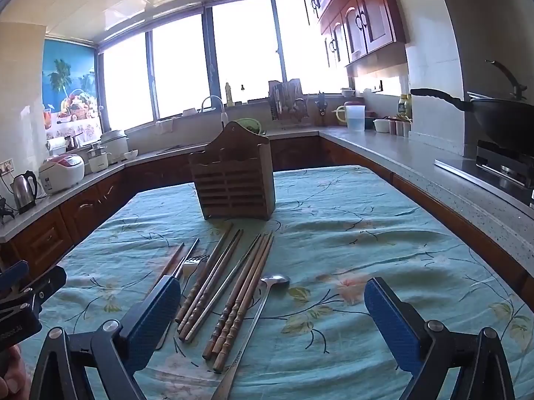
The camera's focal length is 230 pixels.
<question>Tell me if the slatted wooden utensil holder is wider than 10 inches.</question>
<answer>no</answer>
<question>Straight-line distance, the slatted wooden utensil holder at x=234, y=181 to the wooden chopstick at x=213, y=256 in inches?</question>
<answer>Straight line: 5.7 inches.</answer>
